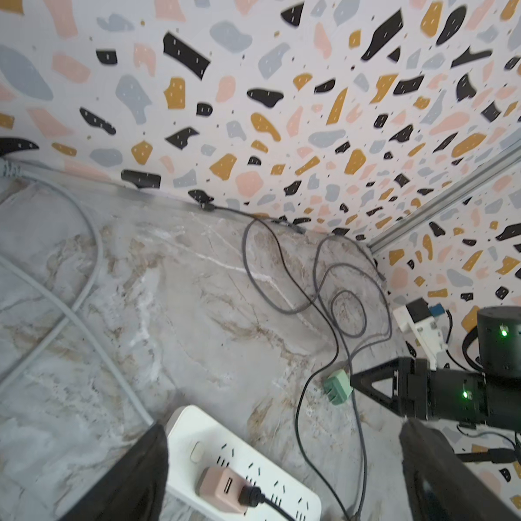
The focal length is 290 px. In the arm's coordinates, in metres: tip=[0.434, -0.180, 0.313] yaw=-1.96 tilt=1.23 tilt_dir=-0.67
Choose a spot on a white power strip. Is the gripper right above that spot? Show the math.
White power strip: at (203, 446)
Spot straight below the gripper: (95, 489)
Offset right in the image ~ 0.091 m
Offset up in the image ~ 0.038 m
Image right, in the arm's axes = (cos(yaw), sin(yaw)) = (cos(-1.96), sin(-1.96)) = (-0.379, -0.925)
Image up, in the arm's axes = (-sin(yaw), cos(yaw)) = (0.925, -0.379)
Move = offset right * image right + offset up * image up = 0.091 * (-0.379, -0.925) + 0.038 * (0.925, -0.379) = (0.001, -0.099) m
New position = tip + move = (0.434, -0.180) + (0.001, -0.099) = (0.435, -0.279) m
Length of the move = sqrt(0.001**2 + (-0.099)**2) = 0.099 m
Lined up (within 0.02 m)? 0.099 >= 0.02, so no
